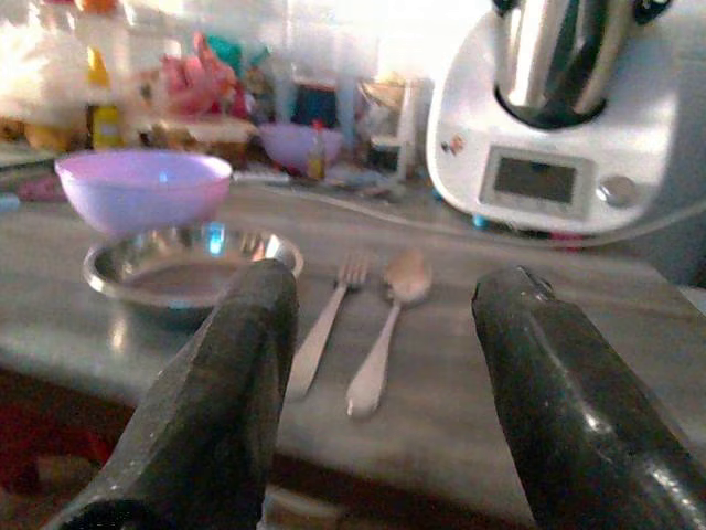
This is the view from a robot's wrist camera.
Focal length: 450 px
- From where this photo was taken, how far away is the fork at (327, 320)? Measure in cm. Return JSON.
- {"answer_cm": 29.3}
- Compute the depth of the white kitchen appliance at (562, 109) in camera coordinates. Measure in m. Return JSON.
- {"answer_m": 0.537}
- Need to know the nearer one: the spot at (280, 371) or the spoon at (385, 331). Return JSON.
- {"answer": "spot at (280, 371)"}
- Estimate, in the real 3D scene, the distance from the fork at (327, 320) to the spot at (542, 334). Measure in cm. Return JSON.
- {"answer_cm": 22.9}
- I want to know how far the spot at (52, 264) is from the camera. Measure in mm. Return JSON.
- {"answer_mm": 350}
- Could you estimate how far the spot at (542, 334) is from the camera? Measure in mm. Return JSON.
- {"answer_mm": 70}
